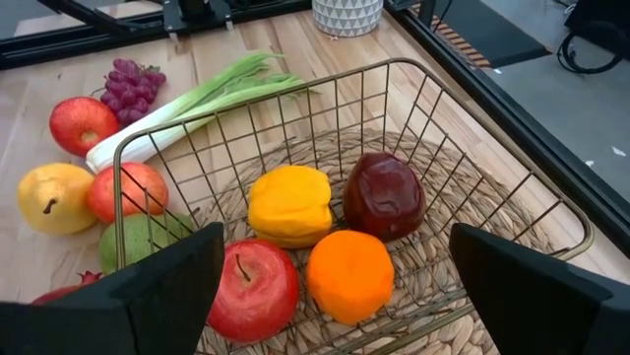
If the dark red apple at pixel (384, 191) is struck on the side facing toward the yellow pepper at pixel (289, 216), which way does it get knocked from the camera's view, left or right?
=> right
If the frame were rotated by two half-turns, where would the dark red apple sit relative to the leek, left or right?
=> right
If crop_x is updated from the orange at pixel (350, 267)'s center x to the leek's center x, does the crop move toward the left or right?
=> left
Moving straight at a fixed speed, which of the dark red apple or the leek would take the camera fewer seconds to touch?
=> the dark red apple
Reading the picture downward from its upper edge, which comes last, the yellow pepper at pixel (289, 216) or the leek?
=> the yellow pepper
Under the convention that brightness falls off with distance from the lens in a depth image, which object shows up more dimly, the leek or the dark red apple?
=> the leek
